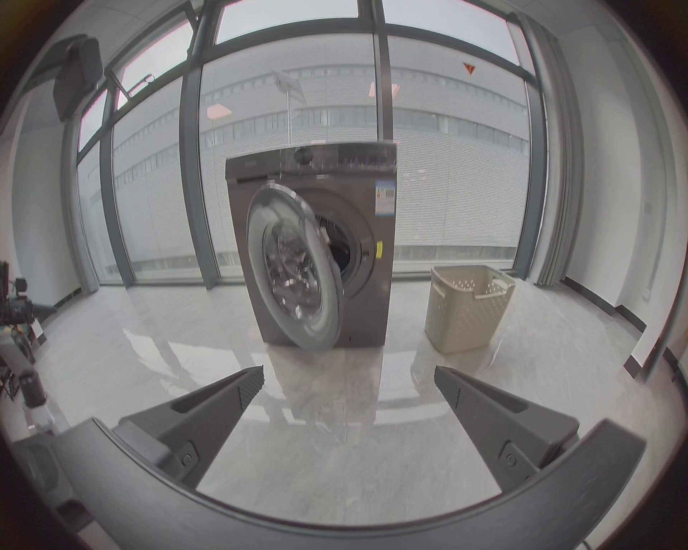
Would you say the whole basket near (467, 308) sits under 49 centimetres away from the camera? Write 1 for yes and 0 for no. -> 0
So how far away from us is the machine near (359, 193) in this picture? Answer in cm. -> About 56.3 centimetres.
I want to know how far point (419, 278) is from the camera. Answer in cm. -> About 149.9 centimetres.
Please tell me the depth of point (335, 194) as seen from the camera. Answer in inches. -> About 22.4 inches.
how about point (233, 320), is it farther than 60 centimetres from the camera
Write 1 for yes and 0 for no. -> 1
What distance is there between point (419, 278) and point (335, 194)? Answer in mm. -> About 1175 millimetres.
